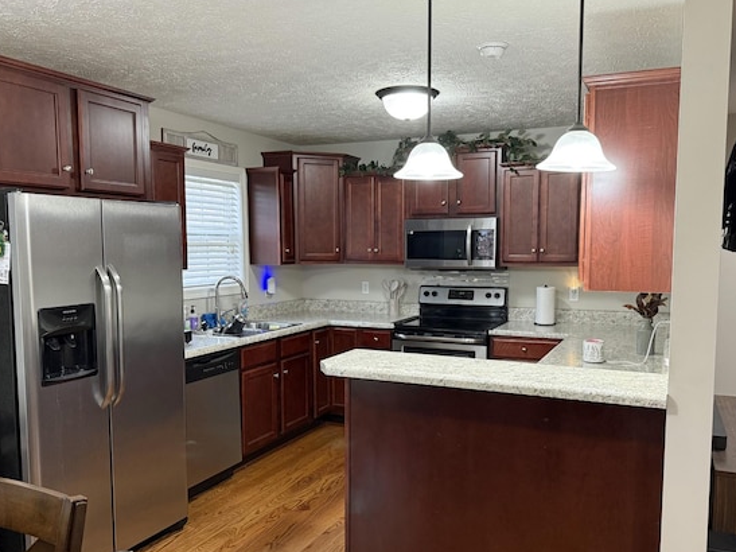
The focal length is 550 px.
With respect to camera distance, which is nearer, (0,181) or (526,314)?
(0,181)

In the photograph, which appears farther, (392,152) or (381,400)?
(392,152)

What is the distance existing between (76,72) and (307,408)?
282 centimetres

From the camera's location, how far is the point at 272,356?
4008 mm

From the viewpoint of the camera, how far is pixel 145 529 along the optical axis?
9.25ft

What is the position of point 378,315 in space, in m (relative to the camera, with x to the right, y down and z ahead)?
(0.10, 0.36, 4.97)

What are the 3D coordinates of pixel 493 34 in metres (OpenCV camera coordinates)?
(0.54, -1.03, 2.33)

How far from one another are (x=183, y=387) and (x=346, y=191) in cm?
234

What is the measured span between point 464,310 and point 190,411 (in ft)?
7.68

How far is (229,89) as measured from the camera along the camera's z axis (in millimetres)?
3274

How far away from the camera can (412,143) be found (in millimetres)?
4642

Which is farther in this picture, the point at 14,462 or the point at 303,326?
the point at 303,326

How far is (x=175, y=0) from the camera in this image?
2.07 m

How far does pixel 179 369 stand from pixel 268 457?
1.37 meters

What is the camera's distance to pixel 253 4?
82.3 inches

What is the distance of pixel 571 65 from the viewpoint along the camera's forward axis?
2718mm

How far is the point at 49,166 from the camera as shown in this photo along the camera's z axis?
8.30 ft

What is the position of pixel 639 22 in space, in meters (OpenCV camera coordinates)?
(1.10, -1.03, 2.18)

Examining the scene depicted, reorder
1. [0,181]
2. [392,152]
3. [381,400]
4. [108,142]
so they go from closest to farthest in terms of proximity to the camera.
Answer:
[381,400], [0,181], [108,142], [392,152]

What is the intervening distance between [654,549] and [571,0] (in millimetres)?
1860

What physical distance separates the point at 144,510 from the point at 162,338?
0.86 meters

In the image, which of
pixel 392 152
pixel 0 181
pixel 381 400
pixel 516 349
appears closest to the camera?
pixel 381 400

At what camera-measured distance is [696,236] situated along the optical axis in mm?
1406
